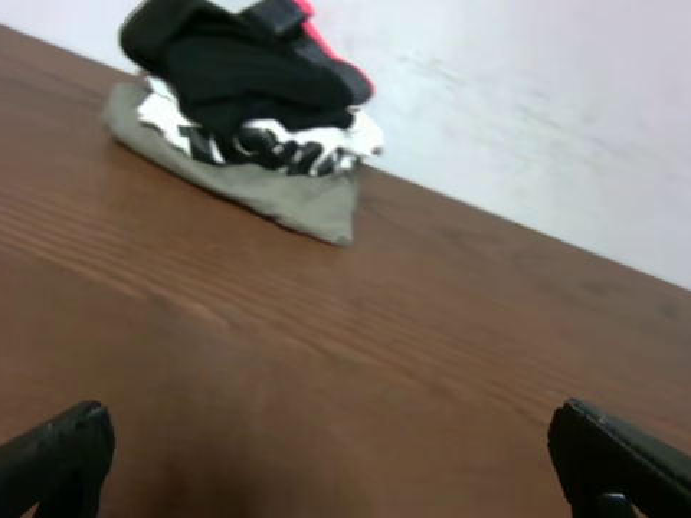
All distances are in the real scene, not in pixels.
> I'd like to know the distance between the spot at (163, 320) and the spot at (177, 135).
18.8 centimeters
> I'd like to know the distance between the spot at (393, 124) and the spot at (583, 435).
55.4 centimeters
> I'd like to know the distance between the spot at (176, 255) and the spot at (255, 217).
9.8 centimeters
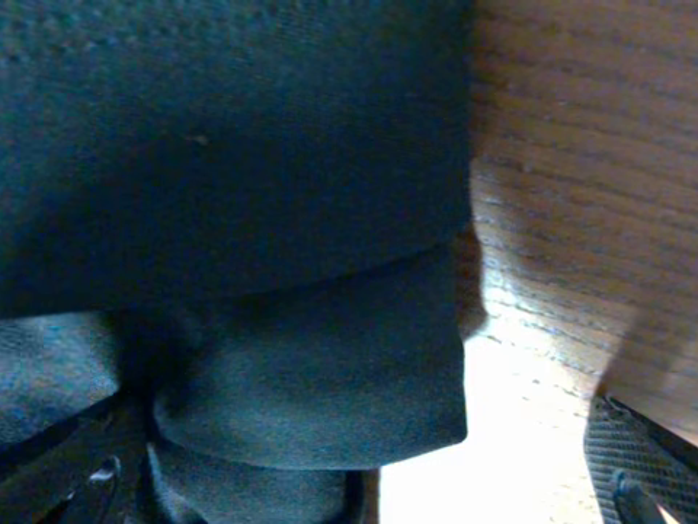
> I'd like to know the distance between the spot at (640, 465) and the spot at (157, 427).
9.0 centimeters
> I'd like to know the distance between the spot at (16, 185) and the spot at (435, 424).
8.2 centimeters
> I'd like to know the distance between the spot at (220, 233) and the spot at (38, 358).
5.0 centimeters
